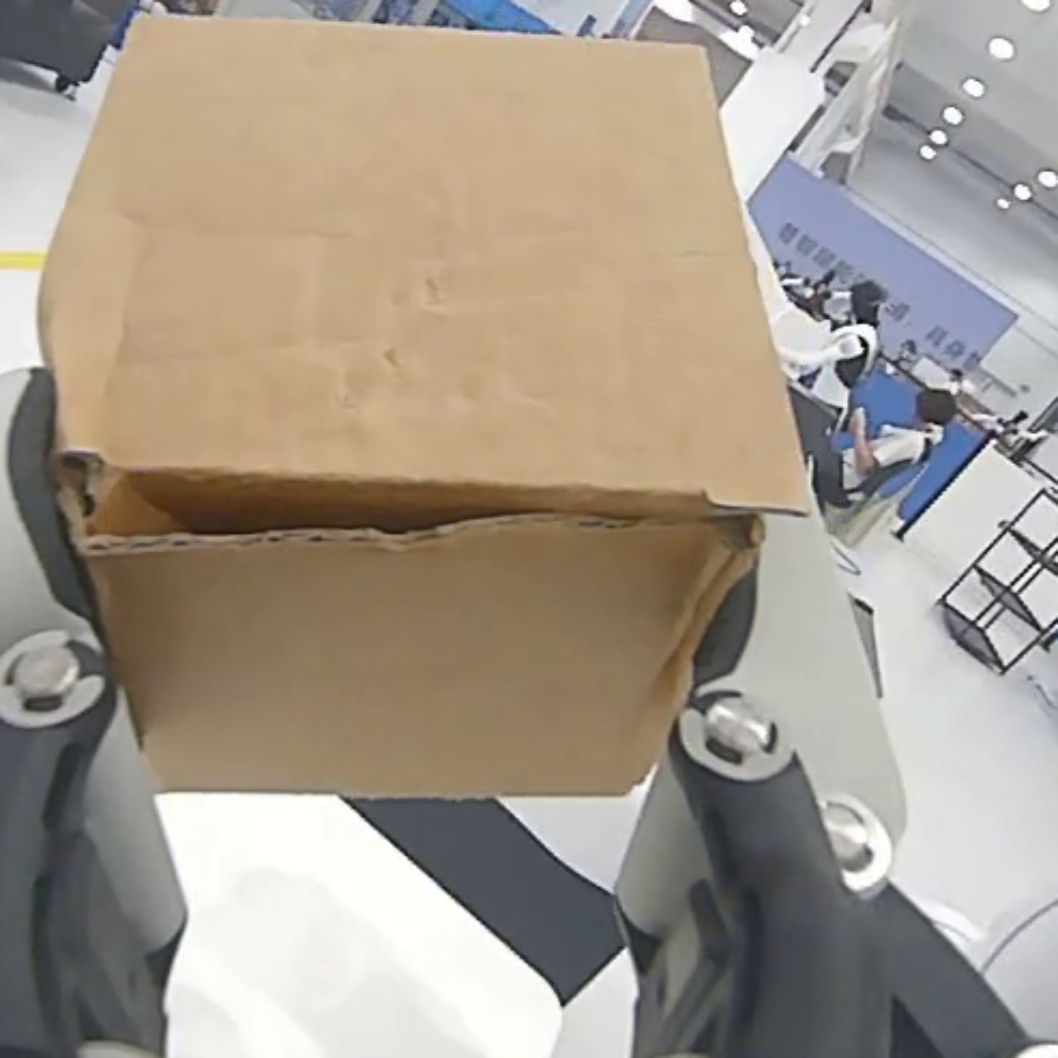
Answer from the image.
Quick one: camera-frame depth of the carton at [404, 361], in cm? 10.3 centimeters.
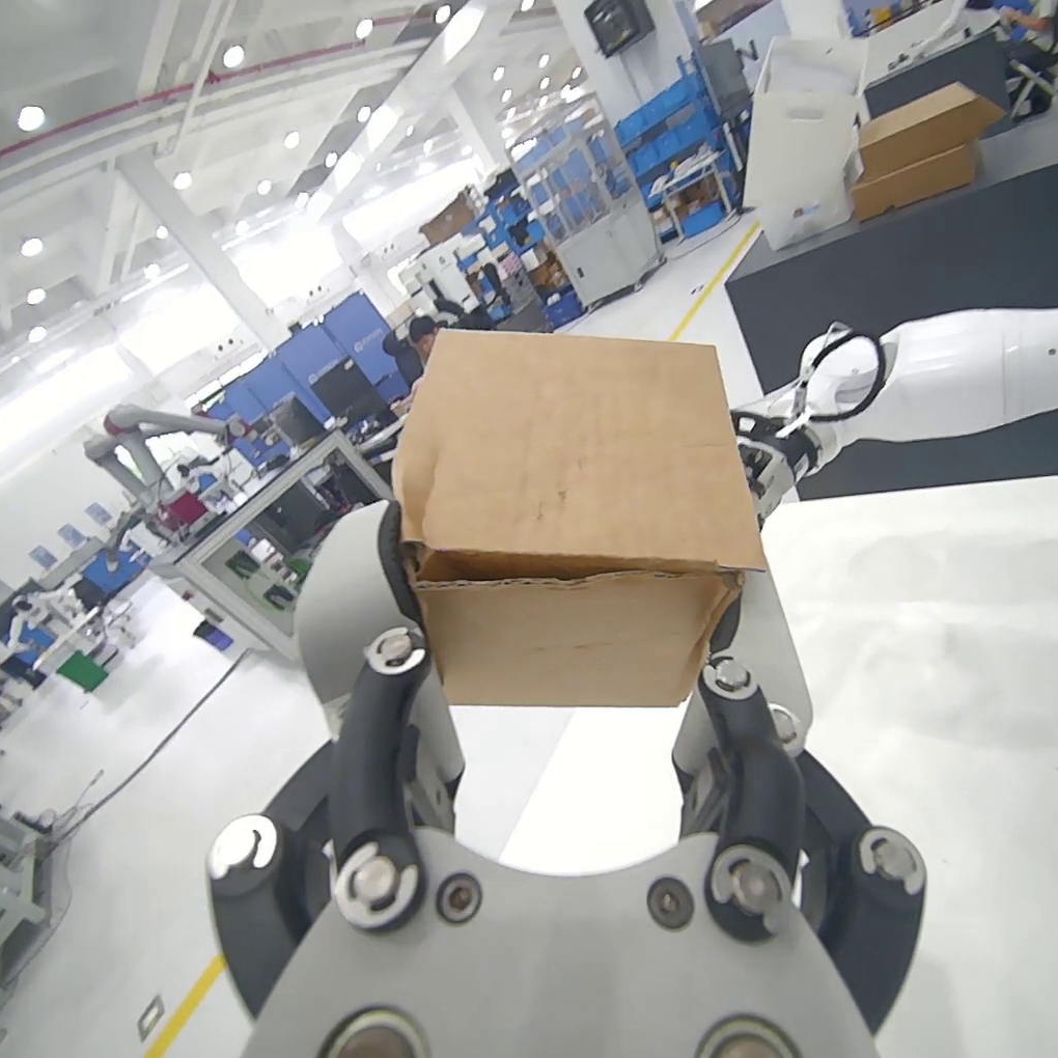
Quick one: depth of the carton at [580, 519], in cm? 10.4 centimeters.
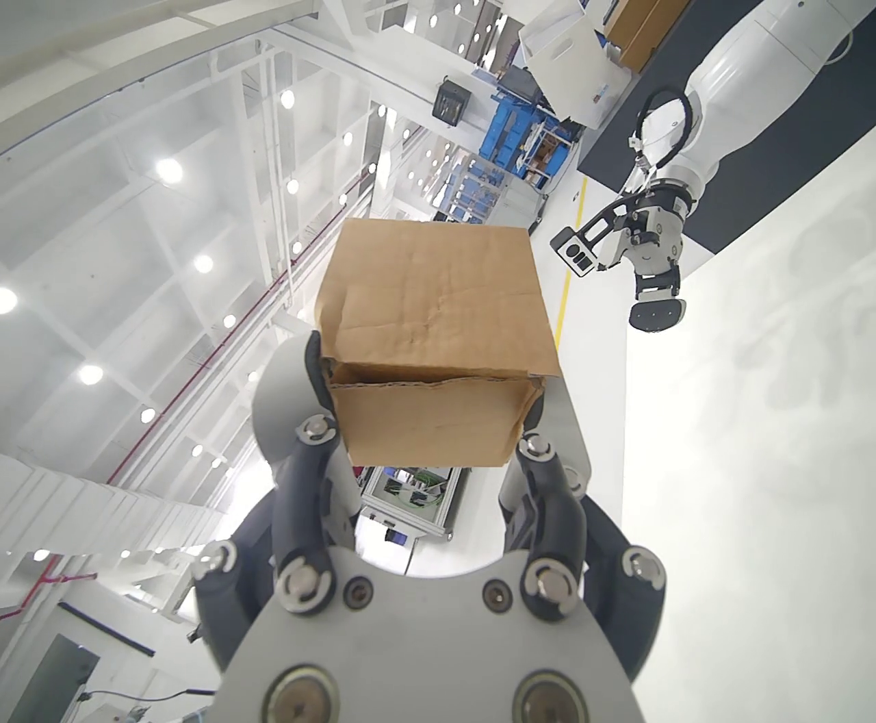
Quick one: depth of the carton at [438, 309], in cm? 10.8 centimeters.
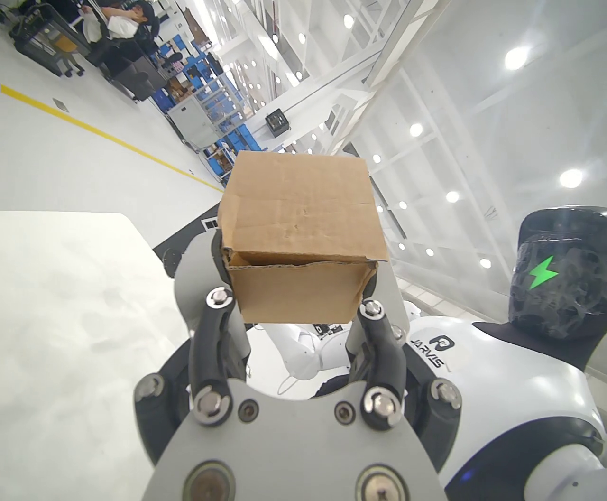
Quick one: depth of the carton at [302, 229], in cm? 10.6 centimeters.
